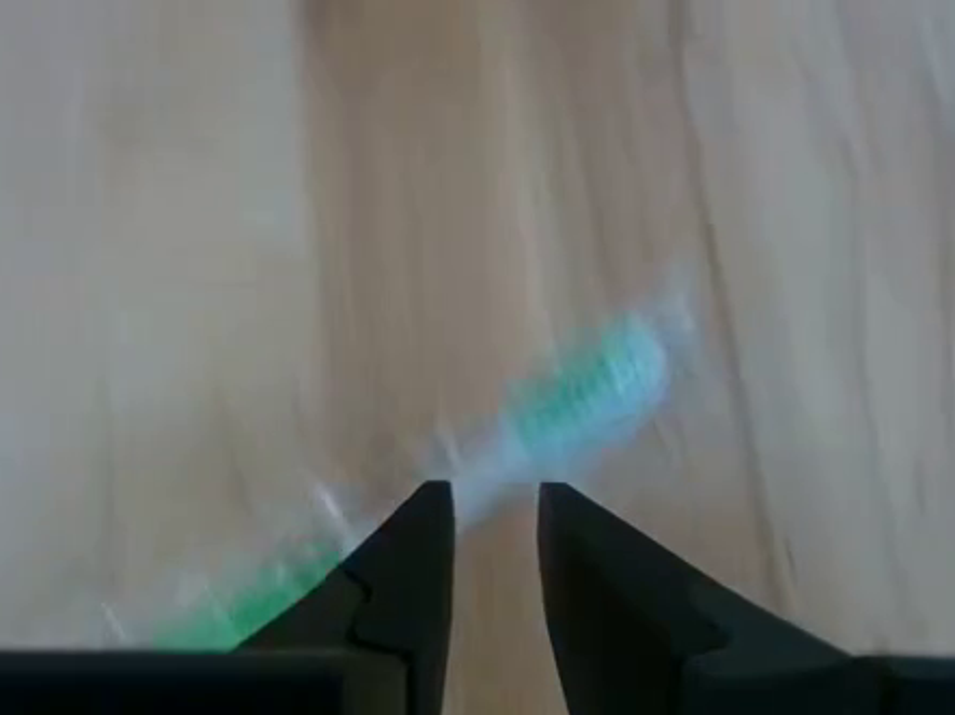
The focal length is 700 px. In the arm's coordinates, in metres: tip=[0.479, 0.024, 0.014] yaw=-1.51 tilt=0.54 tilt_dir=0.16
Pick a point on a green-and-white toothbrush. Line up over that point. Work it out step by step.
Green-and-white toothbrush: at (570, 393)
Spot straight below the gripper: (493, 509)
Error right in the picture ≈ 0.015 m
Error up in the picture ≈ 0.021 m
Picture right, in the arm's axes = (cos(yaw), sin(yaw)) = (cos(-1.51), sin(-1.51)) = (0.061, -0.998)
Picture up, in the arm's axes = (-sin(yaw), cos(yaw)) = (0.998, 0.061)
Move = error right × picture right + error up × picture up = 0.015 × (0.061, -0.998) + 0.021 × (0.998, 0.061) = (0.022, -0.014) m
New position = tip + move = (0.479, 0.024) + (0.022, -0.014) = (0.501, 0.010) m
Length of the move = √(0.022² + (-0.014)²) = 0.026 m
Lined up already (within 0.02 m)? 0.026 ≥ 0.02, so no
